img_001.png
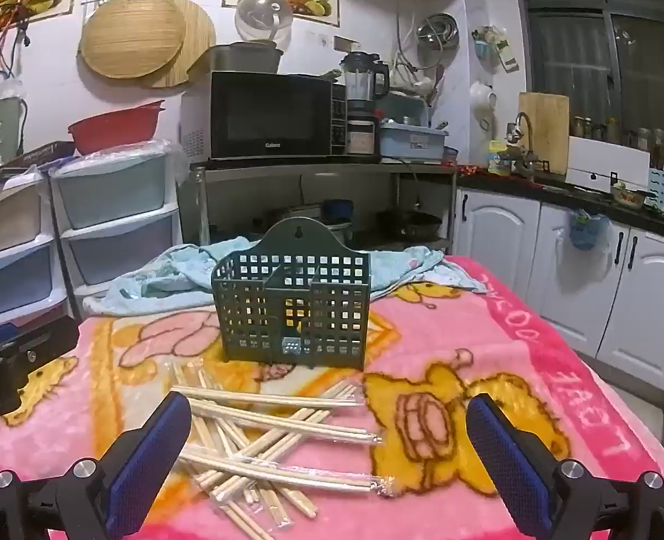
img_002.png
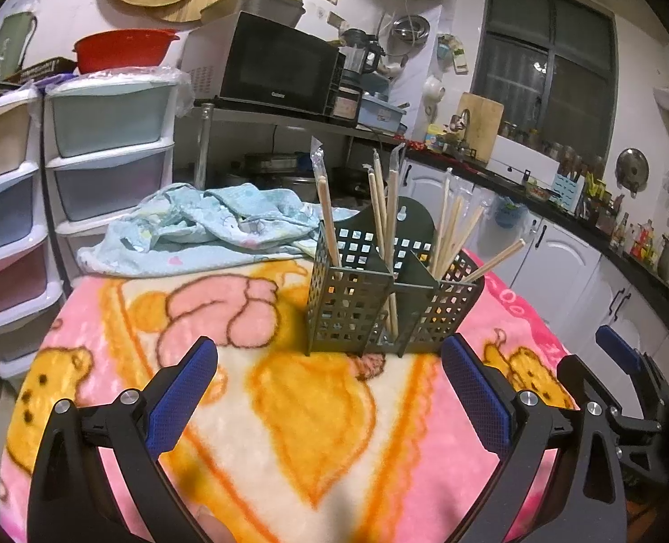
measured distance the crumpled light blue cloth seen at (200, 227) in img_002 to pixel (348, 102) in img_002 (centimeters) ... 82.9
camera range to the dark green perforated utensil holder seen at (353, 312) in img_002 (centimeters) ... 26.2
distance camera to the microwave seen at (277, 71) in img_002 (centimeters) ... 60.8
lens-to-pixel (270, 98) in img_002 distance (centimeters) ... 64.9
